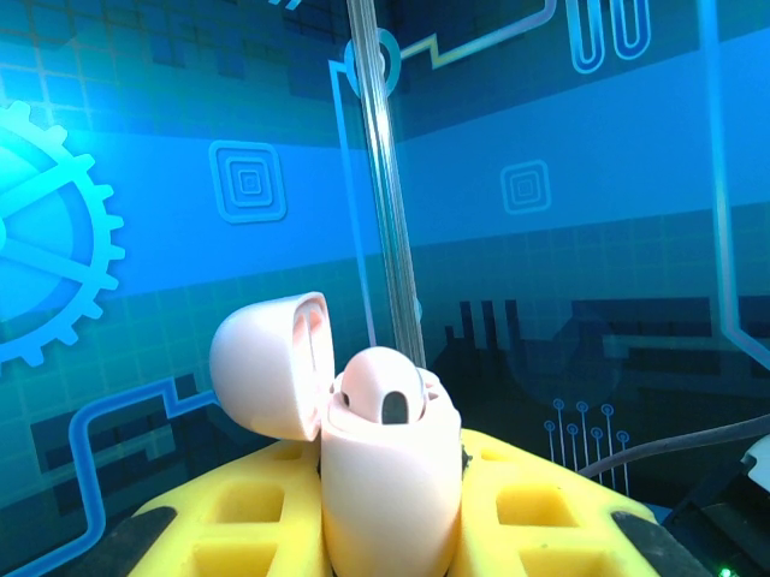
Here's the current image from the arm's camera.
What's the pale earbud at x=380, y=387's width? Tell me briefly. -> Close to 1.3 cm.
